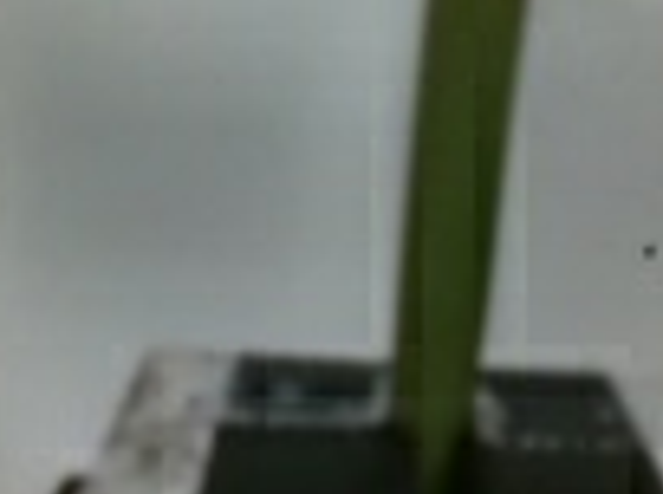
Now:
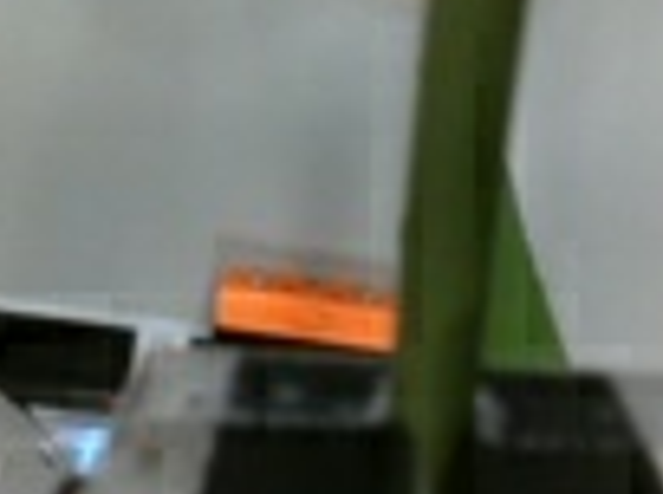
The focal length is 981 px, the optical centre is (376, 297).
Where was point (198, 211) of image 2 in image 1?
out of view
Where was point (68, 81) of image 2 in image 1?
out of view
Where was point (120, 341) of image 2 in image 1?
out of view
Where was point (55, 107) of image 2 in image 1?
out of view
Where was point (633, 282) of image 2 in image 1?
out of view
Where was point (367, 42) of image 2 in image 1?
out of view
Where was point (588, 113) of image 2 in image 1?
out of view
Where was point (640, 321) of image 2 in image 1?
out of view
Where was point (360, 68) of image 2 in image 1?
out of view
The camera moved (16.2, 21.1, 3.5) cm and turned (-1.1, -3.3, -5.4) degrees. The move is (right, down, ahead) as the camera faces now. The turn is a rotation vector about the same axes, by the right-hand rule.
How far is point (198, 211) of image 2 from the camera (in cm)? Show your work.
Match in image 1: out of view, so can't triangulate
Depth by eye ≈ 30.5 cm
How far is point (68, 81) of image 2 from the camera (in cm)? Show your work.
Match in image 1: out of view, so can't triangulate
Depth by eye ≈ 28.8 cm
